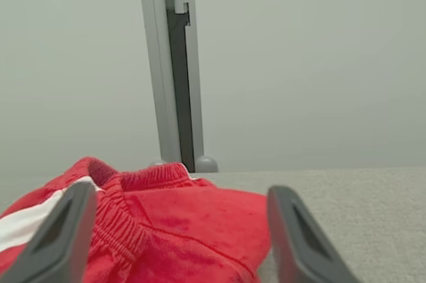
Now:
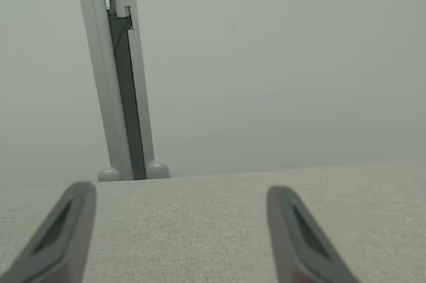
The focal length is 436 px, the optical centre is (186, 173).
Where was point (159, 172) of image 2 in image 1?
[208, 166]
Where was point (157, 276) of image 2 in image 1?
hidden
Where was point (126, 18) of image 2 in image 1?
[184, 14]
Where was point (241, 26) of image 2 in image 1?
[298, 24]
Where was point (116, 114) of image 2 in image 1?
[169, 108]
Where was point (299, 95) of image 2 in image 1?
[353, 95]
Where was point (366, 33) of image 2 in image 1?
out of view
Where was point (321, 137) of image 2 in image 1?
[374, 138]
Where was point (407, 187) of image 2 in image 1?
out of view
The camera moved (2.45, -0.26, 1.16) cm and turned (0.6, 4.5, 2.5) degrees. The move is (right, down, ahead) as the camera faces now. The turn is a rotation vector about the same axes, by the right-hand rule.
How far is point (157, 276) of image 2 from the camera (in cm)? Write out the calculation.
Same point in image 1: hidden, so can't triangulate
Depth by eye ≈ 28.6 cm
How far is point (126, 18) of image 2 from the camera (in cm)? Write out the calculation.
Same point in image 1: (184, 14)
Lens distortion: small
With the camera's turn undone = (184, 14) rotated by (-0.6, -4.5, -2.5) degrees = (143, 20)
Disparity in x = 143 − 126 = 17 px
Pixels from centre = 143 − 186 = -43 px
Depth = (focal length × move right − pixels from centre × move ahead) ÷ disparity = (436 × 2.45 − (-43) × 1.16) ÷ 17 = (1068.2 − (-49.88)) ÷ 17 = 1118.08 ÷ 17 = 65.8 cm
